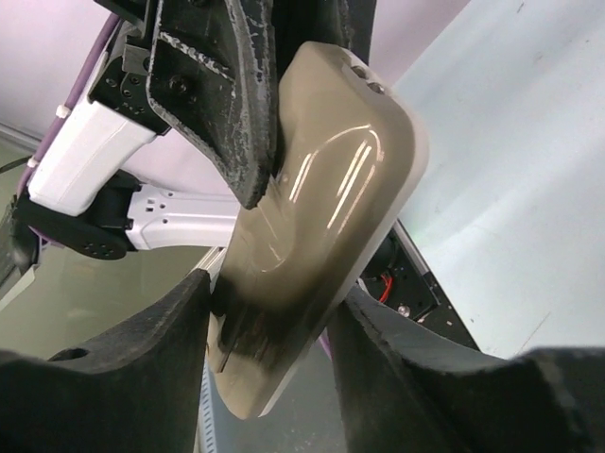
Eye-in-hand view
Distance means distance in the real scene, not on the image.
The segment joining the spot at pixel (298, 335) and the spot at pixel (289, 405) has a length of 51.9 cm.
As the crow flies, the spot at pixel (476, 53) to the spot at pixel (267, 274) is 55.7 cm.
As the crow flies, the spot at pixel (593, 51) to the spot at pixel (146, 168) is 65.0 cm.
